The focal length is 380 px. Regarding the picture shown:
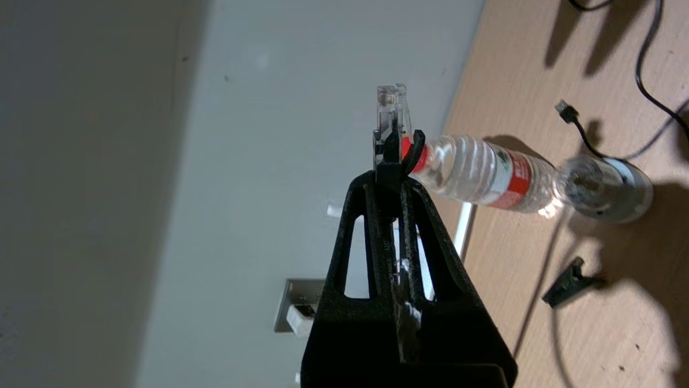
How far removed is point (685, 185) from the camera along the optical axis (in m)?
0.345

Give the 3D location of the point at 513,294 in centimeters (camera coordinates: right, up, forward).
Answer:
(22.3, -13.3, 48.5)

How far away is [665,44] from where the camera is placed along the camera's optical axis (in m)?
0.382

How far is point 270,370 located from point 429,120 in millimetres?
461

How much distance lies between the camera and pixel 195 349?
50.4 centimetres

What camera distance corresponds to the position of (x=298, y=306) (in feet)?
1.835

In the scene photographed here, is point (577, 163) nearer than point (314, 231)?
Yes

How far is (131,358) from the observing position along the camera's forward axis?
1.529 feet

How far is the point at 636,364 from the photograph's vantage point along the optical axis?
1.157 ft

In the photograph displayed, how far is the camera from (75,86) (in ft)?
1.187

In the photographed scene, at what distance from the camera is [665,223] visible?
0.353 metres

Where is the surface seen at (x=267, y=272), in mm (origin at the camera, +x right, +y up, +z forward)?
(-107, -109, 522)

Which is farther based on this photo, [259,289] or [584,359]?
[259,289]

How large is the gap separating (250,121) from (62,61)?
0.181 m

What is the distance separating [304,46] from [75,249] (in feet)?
1.114

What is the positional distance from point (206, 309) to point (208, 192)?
160mm

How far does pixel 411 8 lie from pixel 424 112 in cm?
14.7

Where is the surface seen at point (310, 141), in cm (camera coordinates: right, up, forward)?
(-4.4, 6.9, 49.6)

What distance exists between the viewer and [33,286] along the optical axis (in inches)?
15.51

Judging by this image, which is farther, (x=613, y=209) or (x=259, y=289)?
(x=259, y=289)

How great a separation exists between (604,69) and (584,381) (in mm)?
354
